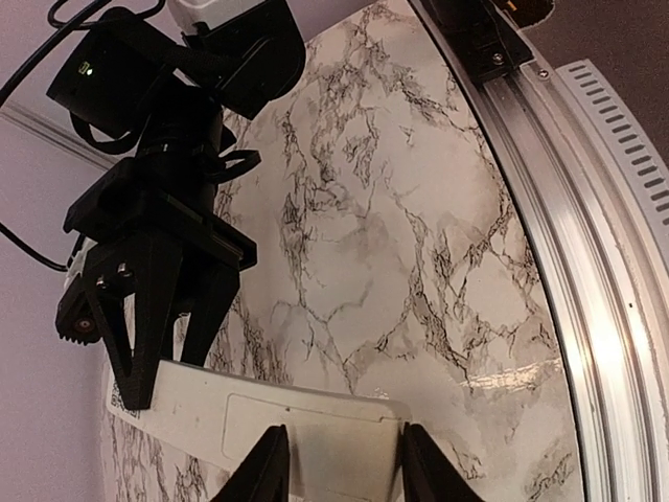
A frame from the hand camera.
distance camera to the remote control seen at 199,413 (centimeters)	11.7
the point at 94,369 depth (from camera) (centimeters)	55.5
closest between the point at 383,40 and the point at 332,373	point at 332,373
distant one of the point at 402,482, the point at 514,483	point at 514,483
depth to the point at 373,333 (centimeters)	27.6
